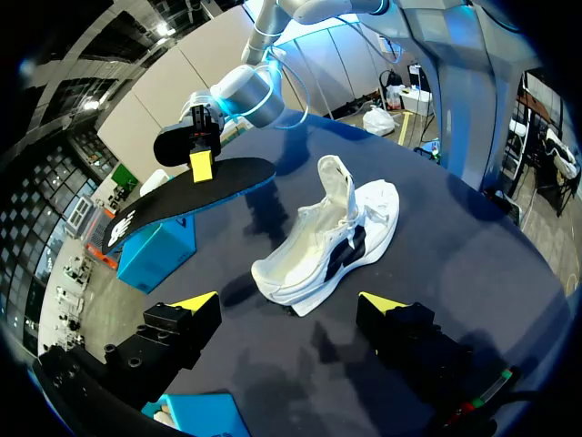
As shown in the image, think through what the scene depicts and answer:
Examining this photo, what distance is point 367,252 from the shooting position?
281mm

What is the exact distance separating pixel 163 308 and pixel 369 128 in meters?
2.070

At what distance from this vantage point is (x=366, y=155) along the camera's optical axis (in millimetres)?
457

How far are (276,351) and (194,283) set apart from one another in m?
0.303

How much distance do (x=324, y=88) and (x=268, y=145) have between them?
6.298ft

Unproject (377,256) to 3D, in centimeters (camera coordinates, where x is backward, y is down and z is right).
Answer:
(-29.0, 5.5, 14.6)

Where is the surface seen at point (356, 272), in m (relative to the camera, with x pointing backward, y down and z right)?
(-0.304, 0.084, 0.112)

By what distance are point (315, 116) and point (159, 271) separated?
33.07 inches

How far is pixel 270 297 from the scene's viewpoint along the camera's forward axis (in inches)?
10.11

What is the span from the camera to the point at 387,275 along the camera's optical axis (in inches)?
10.82

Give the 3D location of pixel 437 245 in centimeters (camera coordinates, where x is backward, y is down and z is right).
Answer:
(-25.6, 3.8, 25.4)

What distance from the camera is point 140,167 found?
78.88 inches

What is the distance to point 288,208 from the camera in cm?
46.4

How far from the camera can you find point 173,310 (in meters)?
0.066

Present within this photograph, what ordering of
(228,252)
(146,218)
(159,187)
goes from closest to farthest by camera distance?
(146,218), (159,187), (228,252)

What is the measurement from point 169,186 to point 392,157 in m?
0.471

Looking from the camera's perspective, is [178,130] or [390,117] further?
[390,117]

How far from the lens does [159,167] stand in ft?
7.021

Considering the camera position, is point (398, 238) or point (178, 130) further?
point (398, 238)

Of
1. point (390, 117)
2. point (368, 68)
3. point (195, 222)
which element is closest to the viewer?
point (195, 222)

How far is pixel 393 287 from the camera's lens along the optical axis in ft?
0.851

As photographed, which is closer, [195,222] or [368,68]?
[195,222]

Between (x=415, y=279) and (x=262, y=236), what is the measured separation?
33.6 centimetres
